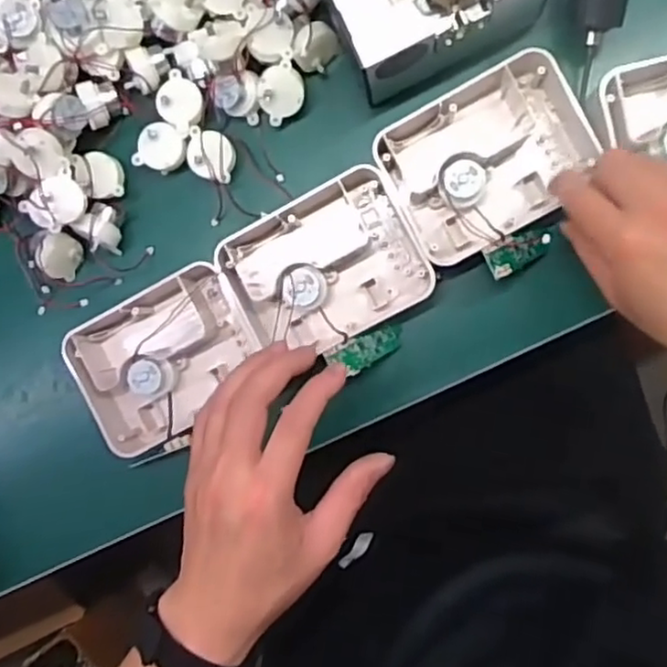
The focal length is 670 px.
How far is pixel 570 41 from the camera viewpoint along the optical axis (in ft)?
1.442

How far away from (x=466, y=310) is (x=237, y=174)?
19.4 cm

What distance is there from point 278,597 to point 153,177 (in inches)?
12.04

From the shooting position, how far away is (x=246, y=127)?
494mm

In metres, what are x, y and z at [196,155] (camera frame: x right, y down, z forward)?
(-0.095, -0.123, 0.467)

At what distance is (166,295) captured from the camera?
1.581ft

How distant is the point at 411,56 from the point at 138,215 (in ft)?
0.744

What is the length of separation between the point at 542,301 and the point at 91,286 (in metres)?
0.328

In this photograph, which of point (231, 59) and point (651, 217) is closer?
point (651, 217)

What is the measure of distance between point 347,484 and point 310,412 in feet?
0.158

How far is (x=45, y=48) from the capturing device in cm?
45.1

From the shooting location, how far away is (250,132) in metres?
0.491

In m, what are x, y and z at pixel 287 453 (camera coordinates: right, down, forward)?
(-0.024, 0.063, 0.354)

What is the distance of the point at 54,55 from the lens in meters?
0.453

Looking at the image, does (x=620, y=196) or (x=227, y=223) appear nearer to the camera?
(x=620, y=196)

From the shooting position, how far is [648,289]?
1.169 ft

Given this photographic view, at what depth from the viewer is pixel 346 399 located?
1.565ft

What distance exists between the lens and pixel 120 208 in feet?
1.615

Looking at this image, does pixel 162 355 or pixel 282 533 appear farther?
pixel 162 355

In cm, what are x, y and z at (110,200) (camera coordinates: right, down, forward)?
(-16.1, -9.6, 48.3)

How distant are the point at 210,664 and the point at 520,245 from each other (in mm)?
314
